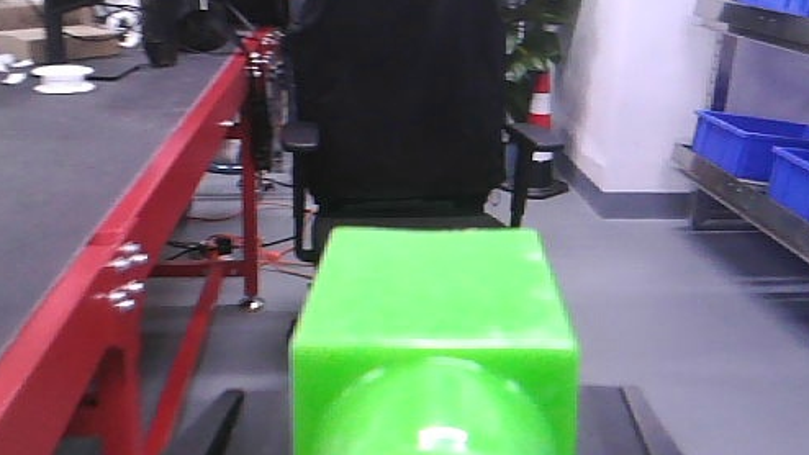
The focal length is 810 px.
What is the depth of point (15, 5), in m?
2.01
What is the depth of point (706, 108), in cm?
297.9
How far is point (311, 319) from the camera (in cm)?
9.2
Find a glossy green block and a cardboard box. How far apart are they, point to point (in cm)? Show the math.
Glossy green block: pixel (438, 346), depth ≈ 8.8 cm
Cardboard box: pixel (84, 41), depth ≈ 188.8 cm
Difference across the image ≈ 87.6 cm
Depth difference = 188.8 - 8.8 = 180.0 cm
Straight-line distance = √(difference across the image² + depth difference²) = √(87.6² + 180.0²) = 200.2 cm
